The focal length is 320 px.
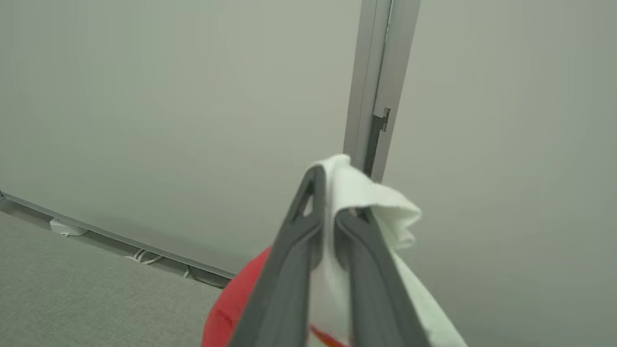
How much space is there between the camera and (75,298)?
35.1 cm

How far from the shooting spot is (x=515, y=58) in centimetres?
33.4

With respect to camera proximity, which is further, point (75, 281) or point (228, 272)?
point (228, 272)

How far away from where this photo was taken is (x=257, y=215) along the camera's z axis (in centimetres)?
57.0

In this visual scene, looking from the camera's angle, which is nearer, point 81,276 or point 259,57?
point 81,276

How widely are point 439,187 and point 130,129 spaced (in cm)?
53.2

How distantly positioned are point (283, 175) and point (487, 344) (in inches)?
17.92

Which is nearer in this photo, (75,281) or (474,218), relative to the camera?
(75,281)

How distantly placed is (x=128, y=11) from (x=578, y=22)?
0.59 metres

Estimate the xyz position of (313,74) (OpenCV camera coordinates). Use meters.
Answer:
(0.008, -0.135, 0.425)

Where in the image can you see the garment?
[373,202]

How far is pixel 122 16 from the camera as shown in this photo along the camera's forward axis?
0.48 metres

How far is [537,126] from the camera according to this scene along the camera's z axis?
356 millimetres

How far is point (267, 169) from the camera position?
520 mm

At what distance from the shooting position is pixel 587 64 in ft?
1.02

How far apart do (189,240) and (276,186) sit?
25.3 cm

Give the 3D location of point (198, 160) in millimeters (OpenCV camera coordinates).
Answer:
(-189, -24, 558)

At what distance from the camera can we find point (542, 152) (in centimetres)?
36.6
